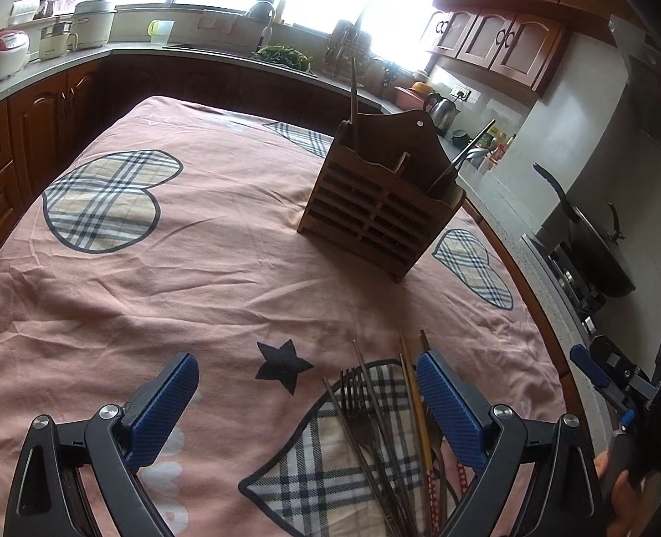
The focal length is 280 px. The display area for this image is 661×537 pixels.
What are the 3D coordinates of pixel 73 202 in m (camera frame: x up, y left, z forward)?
(0.076, 0.278, 0.204)

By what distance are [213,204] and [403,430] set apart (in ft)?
0.991

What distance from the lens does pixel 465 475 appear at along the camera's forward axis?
0.634ft

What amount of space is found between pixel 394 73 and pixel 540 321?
5.477ft

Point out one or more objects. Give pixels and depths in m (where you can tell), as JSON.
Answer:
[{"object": "wooden utensil holder", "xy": [380, 213], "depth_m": 0.294}, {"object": "stove", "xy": [567, 277]}, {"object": "pink tablecloth", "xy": [182, 268], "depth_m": 0.221}, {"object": "chopstick", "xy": [354, 95], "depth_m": 0.274}]

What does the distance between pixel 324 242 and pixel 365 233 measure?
2.01 inches

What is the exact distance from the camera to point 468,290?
40.8 cm

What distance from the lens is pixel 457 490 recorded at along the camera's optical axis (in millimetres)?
179

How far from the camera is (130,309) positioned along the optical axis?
172 millimetres

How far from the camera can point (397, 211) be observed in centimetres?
29.0

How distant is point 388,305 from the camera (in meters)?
0.305

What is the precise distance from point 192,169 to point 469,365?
43.0 centimetres

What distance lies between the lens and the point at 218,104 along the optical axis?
3.705 ft

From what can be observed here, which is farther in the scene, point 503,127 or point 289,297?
point 503,127

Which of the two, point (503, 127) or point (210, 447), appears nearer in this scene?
point (210, 447)

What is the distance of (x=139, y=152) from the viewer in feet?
1.005

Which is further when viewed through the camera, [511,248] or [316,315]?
[511,248]

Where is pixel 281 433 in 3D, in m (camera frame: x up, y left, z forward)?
(-0.115, 0.032, 0.170)
